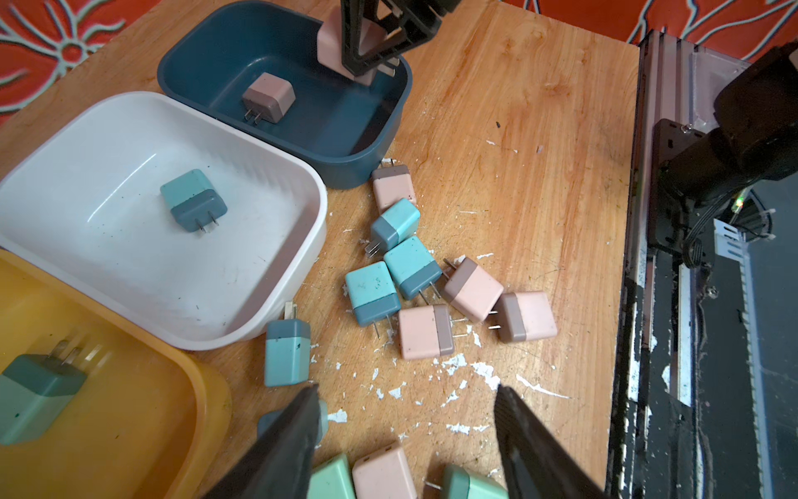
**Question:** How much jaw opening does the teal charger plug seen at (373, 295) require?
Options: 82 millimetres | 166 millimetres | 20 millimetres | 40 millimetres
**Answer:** 40 millimetres

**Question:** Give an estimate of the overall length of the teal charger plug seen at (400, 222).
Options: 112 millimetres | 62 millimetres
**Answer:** 62 millimetres

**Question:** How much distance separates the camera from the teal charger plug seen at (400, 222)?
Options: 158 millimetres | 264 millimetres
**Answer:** 264 millimetres

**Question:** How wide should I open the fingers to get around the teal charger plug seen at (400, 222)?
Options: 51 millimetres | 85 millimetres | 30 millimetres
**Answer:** 30 millimetres

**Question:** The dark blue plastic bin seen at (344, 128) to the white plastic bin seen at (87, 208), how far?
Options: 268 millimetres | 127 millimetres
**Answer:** 268 millimetres

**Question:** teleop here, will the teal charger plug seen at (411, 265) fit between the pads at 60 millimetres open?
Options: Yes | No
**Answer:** Yes

